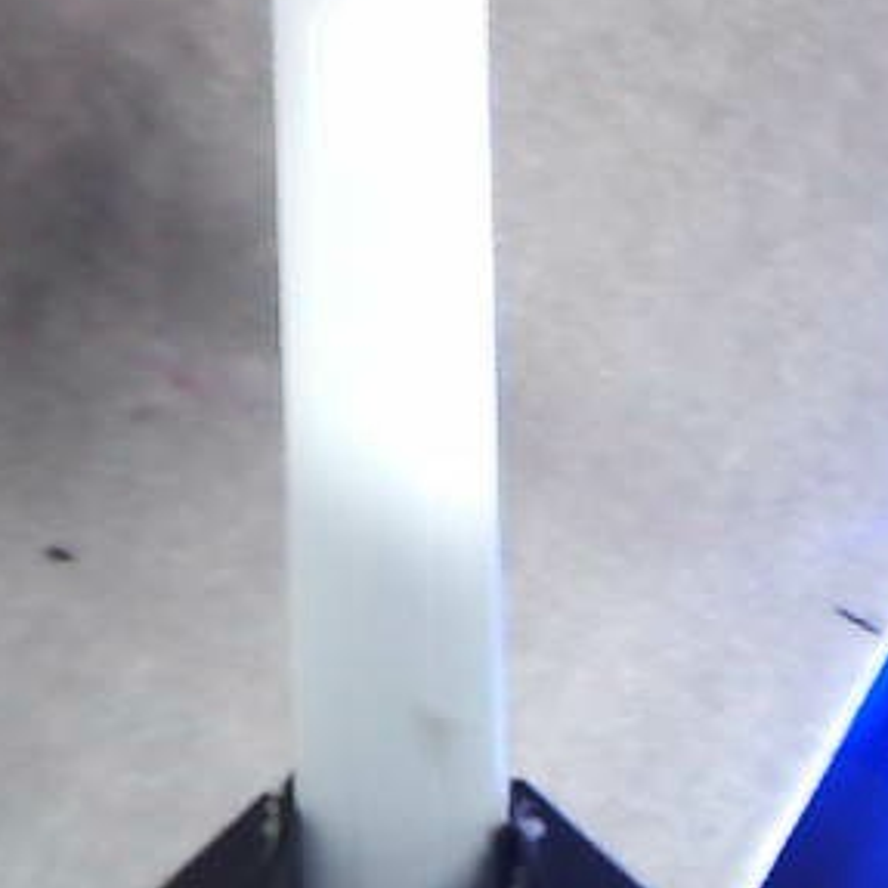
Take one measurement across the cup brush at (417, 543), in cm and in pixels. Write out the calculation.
True size ≈ 1.7 cm
Edges: (290, 546), (500, 542)
Apparent size = √((500 - 290)² + (546 - 542)²) = 210 px
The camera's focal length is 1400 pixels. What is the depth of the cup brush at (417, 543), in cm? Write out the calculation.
Distance from the camera = focal length × true size / apparent size = 1400 × 1.7 / 210 = 11.3 cm
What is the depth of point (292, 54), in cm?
11.6
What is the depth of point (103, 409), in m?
0.29
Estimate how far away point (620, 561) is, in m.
0.28
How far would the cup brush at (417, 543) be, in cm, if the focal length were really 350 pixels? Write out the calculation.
Distance from the camera = focal length × true size / apparent size = 350 × 1.7 / 210 = 2.8 cm
